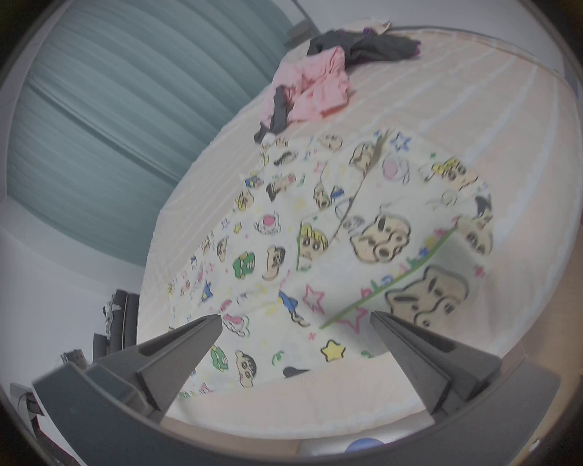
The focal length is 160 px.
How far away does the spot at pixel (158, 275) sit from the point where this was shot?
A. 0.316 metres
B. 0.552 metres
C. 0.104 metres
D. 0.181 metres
B

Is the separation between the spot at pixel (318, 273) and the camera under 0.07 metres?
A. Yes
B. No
B

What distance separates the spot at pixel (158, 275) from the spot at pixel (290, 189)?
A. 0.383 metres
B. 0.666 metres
B

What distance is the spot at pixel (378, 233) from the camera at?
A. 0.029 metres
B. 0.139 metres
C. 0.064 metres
B

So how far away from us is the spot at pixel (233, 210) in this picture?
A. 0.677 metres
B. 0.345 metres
B

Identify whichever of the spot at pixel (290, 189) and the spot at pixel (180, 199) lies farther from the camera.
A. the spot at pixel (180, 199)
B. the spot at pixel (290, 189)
A

